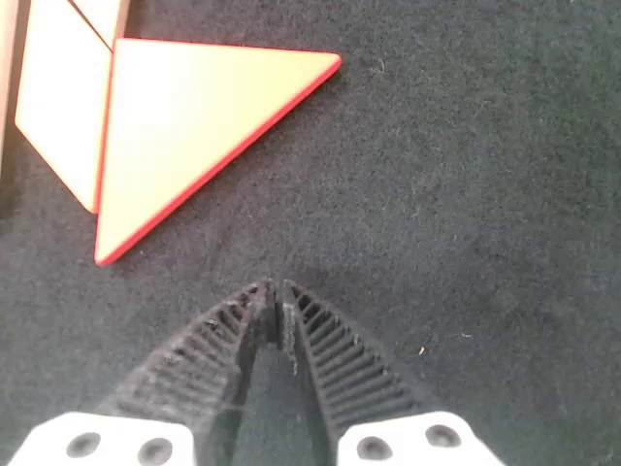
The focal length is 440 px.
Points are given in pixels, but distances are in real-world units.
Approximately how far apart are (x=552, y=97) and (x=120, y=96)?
140 mm

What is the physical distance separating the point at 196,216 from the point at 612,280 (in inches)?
5.51

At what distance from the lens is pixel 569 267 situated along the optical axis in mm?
147

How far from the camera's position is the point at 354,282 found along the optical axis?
144 millimetres

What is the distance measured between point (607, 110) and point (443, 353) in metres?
0.097

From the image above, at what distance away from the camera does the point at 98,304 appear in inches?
5.43

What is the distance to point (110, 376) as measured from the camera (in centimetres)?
13.6

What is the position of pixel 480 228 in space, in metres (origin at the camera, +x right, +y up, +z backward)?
(0.058, -0.001, -0.146)

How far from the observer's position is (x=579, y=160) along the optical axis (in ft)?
0.485

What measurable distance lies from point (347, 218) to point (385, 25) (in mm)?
65

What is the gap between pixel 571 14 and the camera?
0.148m

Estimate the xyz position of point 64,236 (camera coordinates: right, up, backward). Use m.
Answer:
(-0.075, -0.003, -0.139)

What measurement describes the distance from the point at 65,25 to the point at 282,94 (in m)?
0.070

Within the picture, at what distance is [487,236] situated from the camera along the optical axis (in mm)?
146

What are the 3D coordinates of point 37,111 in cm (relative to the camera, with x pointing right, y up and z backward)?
(-8.2, 3.5, -13.6)

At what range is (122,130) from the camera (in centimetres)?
13.7

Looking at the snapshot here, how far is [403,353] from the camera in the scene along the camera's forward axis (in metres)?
0.143

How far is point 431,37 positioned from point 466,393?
11.7 cm
